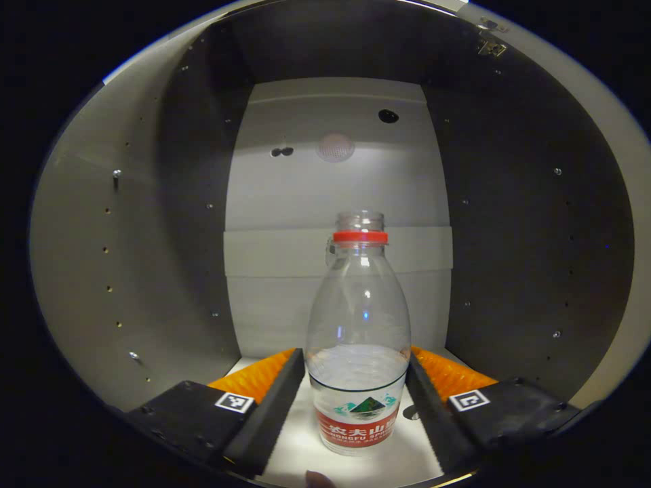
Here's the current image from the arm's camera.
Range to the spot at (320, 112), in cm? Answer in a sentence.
The spot at (320, 112) appears at a camera distance of 31.3 cm.
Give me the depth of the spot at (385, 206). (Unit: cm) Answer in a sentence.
The spot at (385, 206) has a depth from the camera of 30.6 cm.
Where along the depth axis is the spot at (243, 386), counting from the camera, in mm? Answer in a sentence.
From the lens, the spot at (243, 386) is about 81 mm away.
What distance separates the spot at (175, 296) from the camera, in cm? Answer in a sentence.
Relative to the camera, the spot at (175, 296) sits at a depth of 18.7 cm.
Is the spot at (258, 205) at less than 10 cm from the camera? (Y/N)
N
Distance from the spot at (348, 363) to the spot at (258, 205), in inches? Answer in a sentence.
The vector from the spot at (258, 205) to the spot at (348, 363) has a length of 11.0 in.
